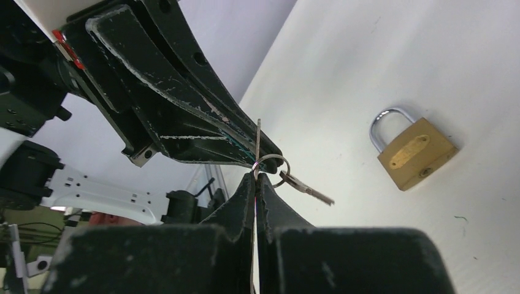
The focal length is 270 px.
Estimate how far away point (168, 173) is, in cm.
87.8
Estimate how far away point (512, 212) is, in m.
0.210
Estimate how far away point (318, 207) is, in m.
0.387
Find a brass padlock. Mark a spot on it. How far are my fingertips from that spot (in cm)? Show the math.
Where the fingertips would meet: at (255, 177), depth ≈ 15.0 cm
Brass padlock: at (419, 150), depth ≈ 27.2 cm
Forward = object depth - fingertip depth = 27.2 - 15.0 = 12.2 cm
Right of the fingertips ≈ 16.8 cm
Down from the fingertips ≈ -1.4 cm
Straight-line distance = sqrt(forward^2 + right^2 + down^2) = sqrt(12.2^2 + 16.8^2 + (-1.4)^2) = 20.8 cm
